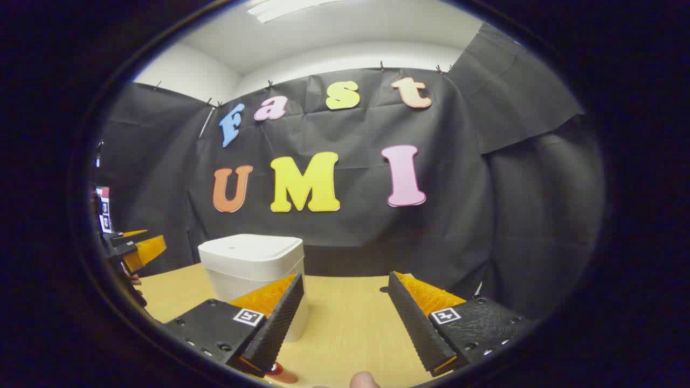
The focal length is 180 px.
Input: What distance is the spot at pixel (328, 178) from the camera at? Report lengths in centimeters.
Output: Approx. 76.7 centimetres.
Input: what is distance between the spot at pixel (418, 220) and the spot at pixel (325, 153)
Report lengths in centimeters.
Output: Approx. 53.9 centimetres.
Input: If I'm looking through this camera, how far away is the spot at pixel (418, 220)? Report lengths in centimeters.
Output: Approx. 67.5 centimetres.
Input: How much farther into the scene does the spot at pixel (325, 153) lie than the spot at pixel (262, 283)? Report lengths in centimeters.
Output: Approx. 54.3 centimetres.
